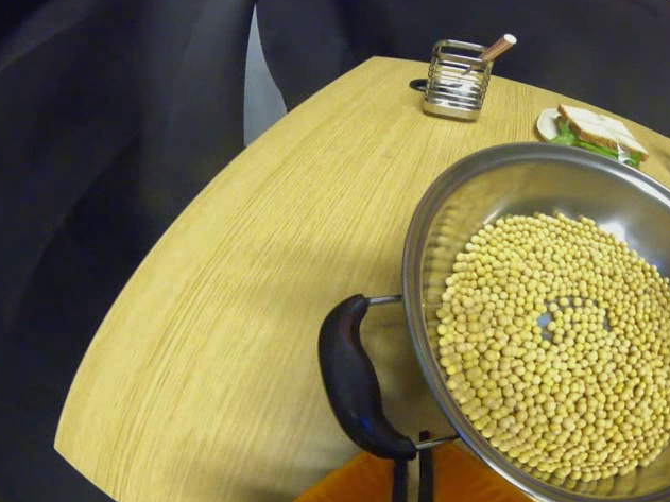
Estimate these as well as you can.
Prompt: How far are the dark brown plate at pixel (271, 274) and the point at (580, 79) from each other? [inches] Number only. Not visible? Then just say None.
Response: None

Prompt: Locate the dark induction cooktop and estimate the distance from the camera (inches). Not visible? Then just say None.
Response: None

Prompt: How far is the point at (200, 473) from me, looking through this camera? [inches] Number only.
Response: 5.6

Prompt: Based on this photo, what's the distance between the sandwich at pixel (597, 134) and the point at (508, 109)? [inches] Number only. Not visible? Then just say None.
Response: 5.9

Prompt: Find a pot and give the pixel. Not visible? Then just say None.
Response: (586, 327)

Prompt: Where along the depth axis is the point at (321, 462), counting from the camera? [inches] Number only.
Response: 5.7

